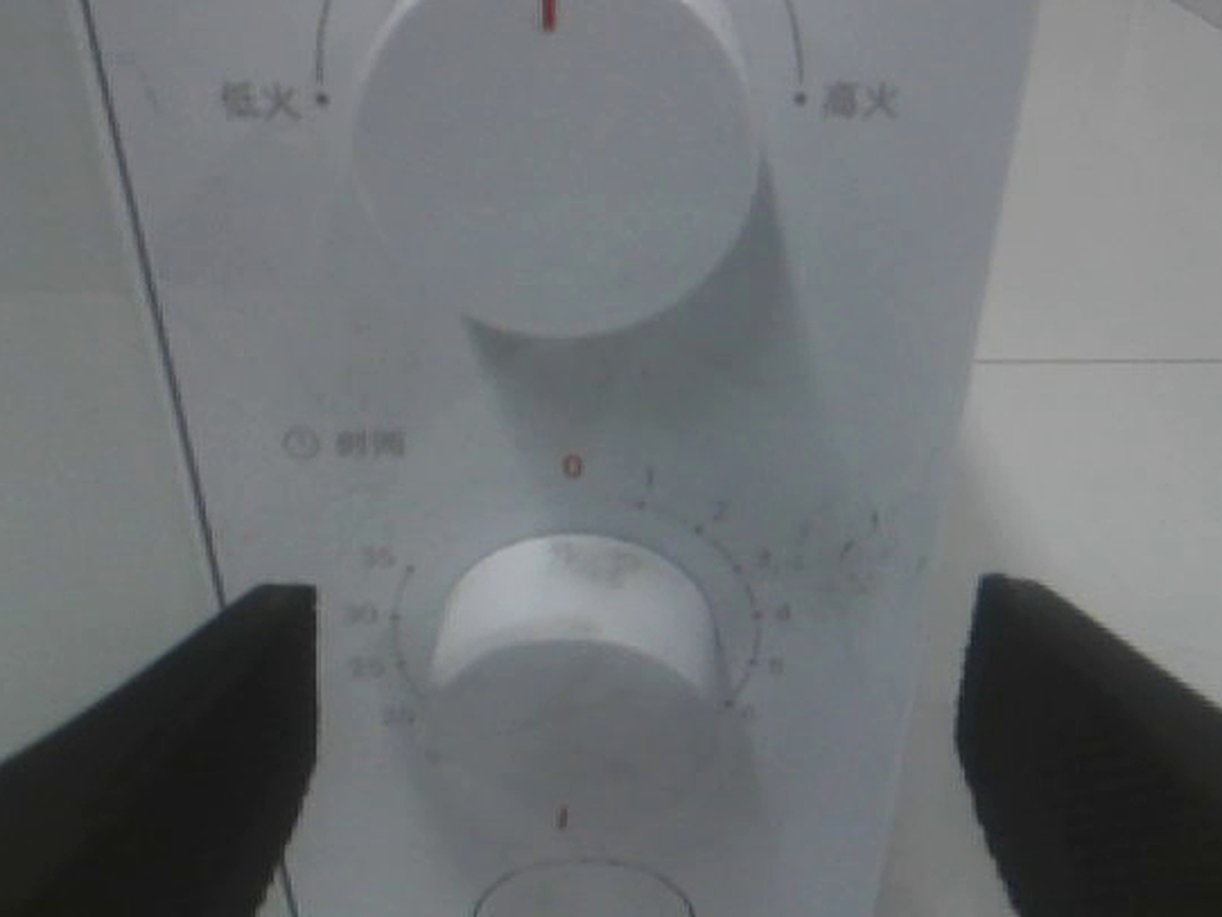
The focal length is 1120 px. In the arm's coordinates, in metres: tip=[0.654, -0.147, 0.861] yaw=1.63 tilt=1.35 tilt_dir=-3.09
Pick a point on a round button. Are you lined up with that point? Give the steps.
Round button: pixel (579, 915)
Going straight down, the gripper lands at: (631, 854)
Gap right in the picture ≈ -0.007 m
Gap up in the picture ≈ 0.018 m, after correcting for the viewing angle (in raw pixels, the point is below the landing spot)
Picture right, in the arm's axes = (cos(yaw), sin(yaw)) = (cos(1.63), sin(1.63)) = (-0.059, 0.998)
Picture up, in the arm's axes = (-sin(yaw), cos(yaw)) = (-0.998, -0.059)
Move = gap right × picture right + gap up × picture up = -0.007 × (-0.059, 0.998) + 0.018 × (-0.998, -0.059) = (-0.018, -0.008) m
Target = tip + move = (0.654, -0.147) + (-0.018, -0.008) = (0.636, -0.155) m
Distance to move = √((-0.018)² + (-0.008)²) = 0.01970 m
Lined up (within 0.02 m)? 0.01970 < 0.02, so yes
